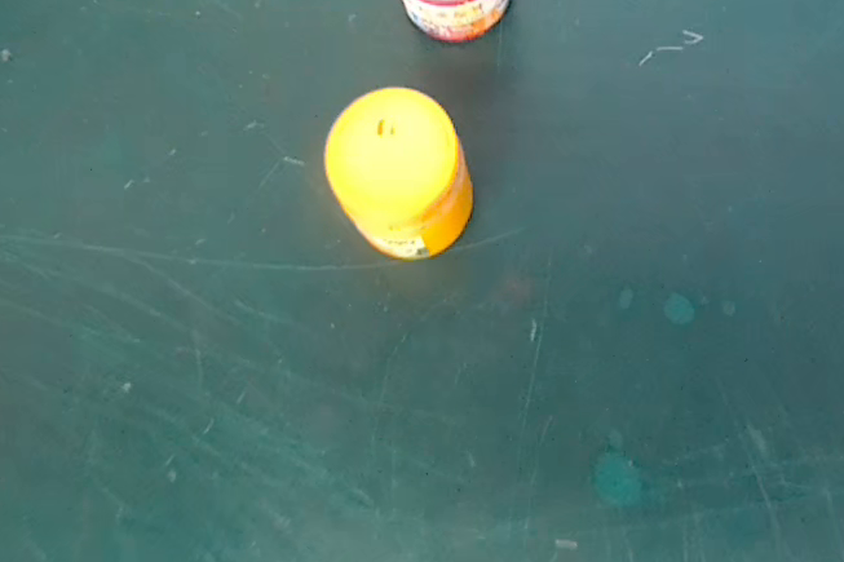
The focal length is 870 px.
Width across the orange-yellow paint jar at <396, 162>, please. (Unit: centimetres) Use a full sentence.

The real width of the orange-yellow paint jar at <396, 162> is roughly 3.4 cm.

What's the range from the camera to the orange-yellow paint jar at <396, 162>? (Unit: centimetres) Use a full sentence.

The orange-yellow paint jar at <396, 162> sits 22.0 cm from the camera.

